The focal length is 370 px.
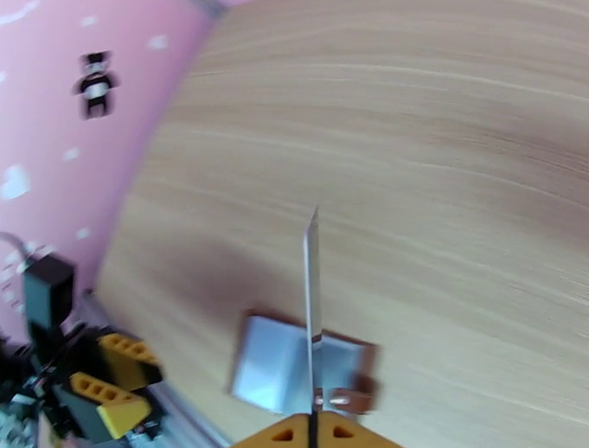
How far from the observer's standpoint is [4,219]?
1.785 feet

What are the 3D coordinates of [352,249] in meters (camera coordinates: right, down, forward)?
(0.059, 0.026, 0.369)

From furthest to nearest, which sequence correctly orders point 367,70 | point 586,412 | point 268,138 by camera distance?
point 268,138 → point 367,70 → point 586,412

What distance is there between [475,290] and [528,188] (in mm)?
108

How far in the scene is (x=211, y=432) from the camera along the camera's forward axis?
1.313ft

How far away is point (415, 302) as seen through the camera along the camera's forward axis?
316mm

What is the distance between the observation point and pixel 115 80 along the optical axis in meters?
0.662

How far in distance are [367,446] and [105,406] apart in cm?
22.1

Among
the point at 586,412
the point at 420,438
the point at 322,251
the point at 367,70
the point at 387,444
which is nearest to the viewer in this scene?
the point at 387,444

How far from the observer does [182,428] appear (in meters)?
0.428

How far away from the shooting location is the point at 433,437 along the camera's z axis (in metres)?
0.263

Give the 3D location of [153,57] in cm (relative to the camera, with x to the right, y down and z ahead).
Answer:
(-31.9, -37.8, 70.9)

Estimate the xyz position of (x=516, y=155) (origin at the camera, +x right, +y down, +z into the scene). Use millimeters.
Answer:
(211, -70, 296)

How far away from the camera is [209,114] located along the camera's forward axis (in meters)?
0.598

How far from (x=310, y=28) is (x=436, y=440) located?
583mm

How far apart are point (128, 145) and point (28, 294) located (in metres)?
0.590

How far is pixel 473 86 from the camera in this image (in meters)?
0.342

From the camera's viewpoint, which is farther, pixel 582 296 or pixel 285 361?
pixel 285 361

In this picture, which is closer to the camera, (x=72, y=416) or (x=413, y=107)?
(x=72, y=416)

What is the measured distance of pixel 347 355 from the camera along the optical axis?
0.329 meters

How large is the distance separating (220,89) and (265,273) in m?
0.363

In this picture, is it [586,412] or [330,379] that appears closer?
[586,412]

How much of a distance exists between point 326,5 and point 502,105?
36.2cm
